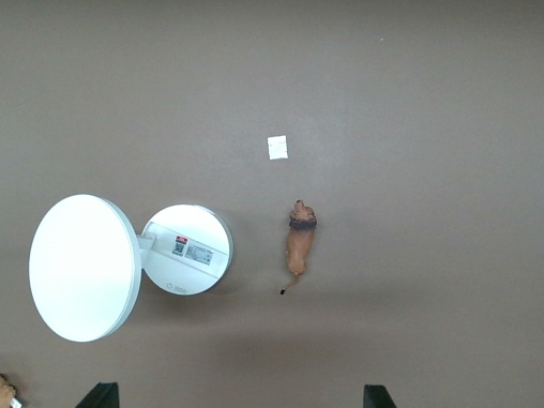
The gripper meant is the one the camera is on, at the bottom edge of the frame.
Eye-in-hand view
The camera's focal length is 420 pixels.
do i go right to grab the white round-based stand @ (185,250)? No.
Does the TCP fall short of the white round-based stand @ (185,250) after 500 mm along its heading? No.
